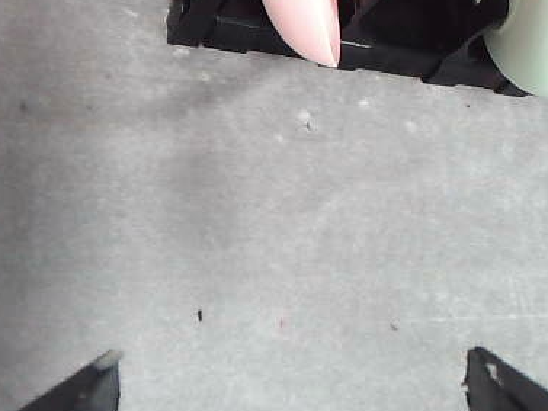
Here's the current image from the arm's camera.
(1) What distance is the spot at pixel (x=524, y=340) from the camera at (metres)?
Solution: 0.392 metres from the camera.
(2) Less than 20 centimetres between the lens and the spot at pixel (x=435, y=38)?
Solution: no
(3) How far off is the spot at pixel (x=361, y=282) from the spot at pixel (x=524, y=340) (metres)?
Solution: I get 0.117 metres.
